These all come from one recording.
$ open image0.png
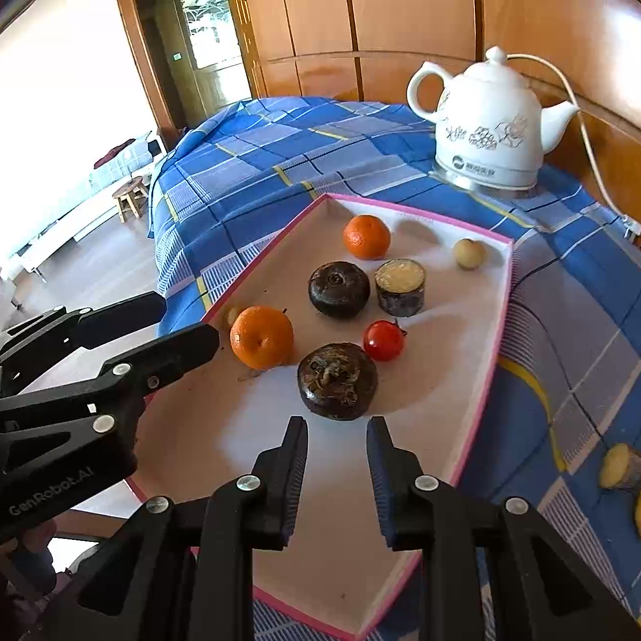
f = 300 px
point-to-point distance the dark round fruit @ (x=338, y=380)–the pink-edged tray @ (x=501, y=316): 11.4 cm.
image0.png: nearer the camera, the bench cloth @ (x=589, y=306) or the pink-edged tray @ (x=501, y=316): The pink-edged tray.
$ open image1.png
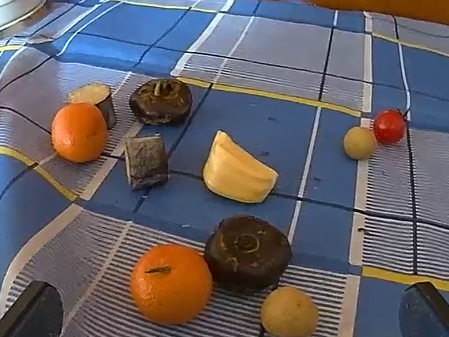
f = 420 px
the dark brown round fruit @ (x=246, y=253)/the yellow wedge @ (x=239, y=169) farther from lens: The yellow wedge.
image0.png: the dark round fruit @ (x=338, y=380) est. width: 4.6 cm.
